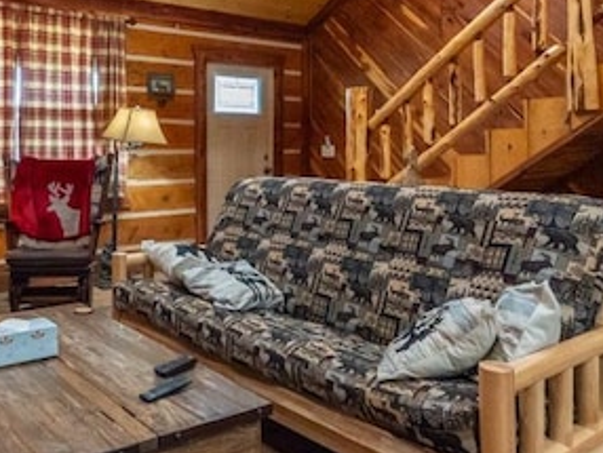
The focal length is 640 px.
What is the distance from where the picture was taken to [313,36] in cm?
628

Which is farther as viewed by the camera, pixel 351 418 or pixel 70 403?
pixel 351 418

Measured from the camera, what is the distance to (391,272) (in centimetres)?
260

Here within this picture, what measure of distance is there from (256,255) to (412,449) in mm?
1306

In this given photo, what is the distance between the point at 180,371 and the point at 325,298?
997 millimetres

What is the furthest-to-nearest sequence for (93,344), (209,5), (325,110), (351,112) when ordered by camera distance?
(325,110) → (209,5) → (351,112) → (93,344)

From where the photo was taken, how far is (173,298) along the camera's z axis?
2.75m

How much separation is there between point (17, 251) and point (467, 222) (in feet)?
8.46

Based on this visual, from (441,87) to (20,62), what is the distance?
10.7 feet

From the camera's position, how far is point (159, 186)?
5.33 metres

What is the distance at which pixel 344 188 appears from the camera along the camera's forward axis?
2.96 metres

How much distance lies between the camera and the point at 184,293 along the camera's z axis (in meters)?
2.83

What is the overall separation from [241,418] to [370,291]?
106cm

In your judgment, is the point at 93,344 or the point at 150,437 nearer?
the point at 150,437

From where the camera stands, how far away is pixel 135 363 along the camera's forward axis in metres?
1.92

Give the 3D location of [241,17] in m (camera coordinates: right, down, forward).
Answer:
(-0.54, -1.91, 5.67)

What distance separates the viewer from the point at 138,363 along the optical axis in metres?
1.92

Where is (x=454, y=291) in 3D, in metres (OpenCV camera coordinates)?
(0.49, 0.21, 2.42)

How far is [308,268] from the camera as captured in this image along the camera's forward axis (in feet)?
9.33

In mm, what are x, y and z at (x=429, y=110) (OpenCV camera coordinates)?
(743, -724, 4094)

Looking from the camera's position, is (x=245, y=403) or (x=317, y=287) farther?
(x=317, y=287)

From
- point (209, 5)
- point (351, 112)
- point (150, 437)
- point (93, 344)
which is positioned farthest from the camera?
point (209, 5)

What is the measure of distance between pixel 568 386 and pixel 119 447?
1.29m
